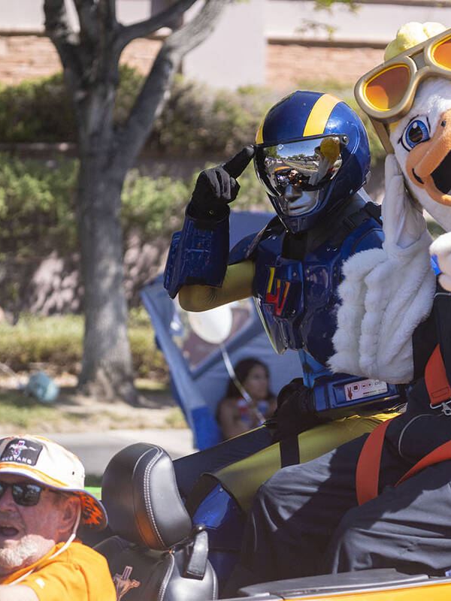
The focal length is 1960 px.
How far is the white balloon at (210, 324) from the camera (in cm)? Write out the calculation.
Edges: (187, 320), (232, 320)
Real size ~ 30.9 cm
Size in the image = 232 - 187 = 45 px
Depth = focal length * real size / size in the image = 1960 * 30.9 / 45 = 1345.9 cm
